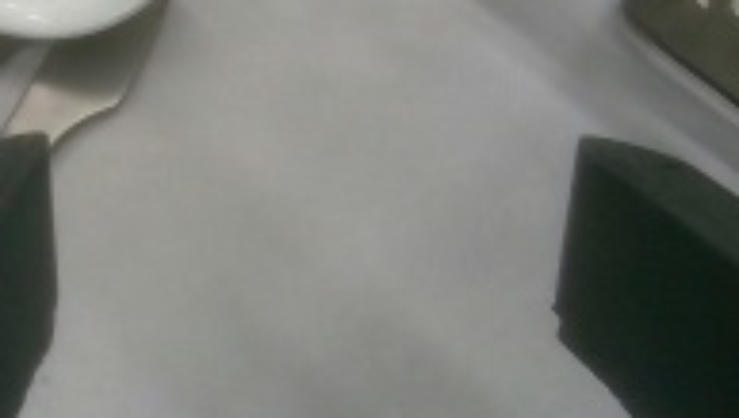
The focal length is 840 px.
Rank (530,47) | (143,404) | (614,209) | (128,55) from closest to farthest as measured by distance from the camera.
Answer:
1. (614,209)
2. (143,404)
3. (128,55)
4. (530,47)

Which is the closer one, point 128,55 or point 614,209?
point 614,209

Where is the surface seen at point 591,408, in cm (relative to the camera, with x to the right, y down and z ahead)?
(4.1, 3.8, 17.2)

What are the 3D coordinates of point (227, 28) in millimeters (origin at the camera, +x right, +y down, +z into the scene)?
(-34, -43, 195)

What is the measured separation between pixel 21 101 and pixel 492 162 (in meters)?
0.106

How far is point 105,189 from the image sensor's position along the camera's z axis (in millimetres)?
174

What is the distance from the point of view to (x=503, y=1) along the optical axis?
0.687ft

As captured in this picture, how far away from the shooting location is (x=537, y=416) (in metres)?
0.170

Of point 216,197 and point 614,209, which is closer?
point 614,209

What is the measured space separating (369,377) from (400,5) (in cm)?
9.0

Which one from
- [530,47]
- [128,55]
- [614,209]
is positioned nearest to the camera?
[614,209]

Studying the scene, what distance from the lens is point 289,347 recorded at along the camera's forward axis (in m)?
0.167

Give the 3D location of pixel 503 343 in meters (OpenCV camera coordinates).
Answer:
(0.026, 0.026, 0.175)

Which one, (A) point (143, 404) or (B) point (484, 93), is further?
(B) point (484, 93)

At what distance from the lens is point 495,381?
171 millimetres

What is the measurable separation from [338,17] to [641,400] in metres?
0.130

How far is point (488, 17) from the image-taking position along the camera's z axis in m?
0.207

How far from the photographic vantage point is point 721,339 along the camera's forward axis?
0.266ft

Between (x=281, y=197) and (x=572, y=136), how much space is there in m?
0.068

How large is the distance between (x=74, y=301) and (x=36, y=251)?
81 mm

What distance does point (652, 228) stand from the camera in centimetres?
8.9

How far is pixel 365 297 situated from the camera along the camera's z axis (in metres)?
0.174
